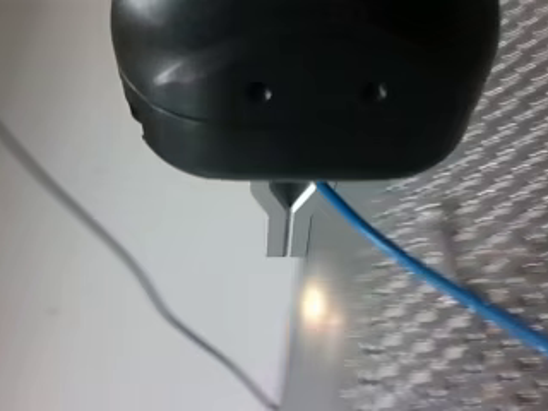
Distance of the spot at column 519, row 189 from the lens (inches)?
14.2 in
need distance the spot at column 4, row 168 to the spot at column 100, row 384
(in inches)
11.5 in
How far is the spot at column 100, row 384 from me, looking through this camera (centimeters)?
42.4 cm
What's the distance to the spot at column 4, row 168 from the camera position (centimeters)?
57.6 cm
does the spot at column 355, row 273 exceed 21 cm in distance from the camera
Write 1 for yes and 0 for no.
1
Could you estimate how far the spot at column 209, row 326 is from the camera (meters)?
0.406 m
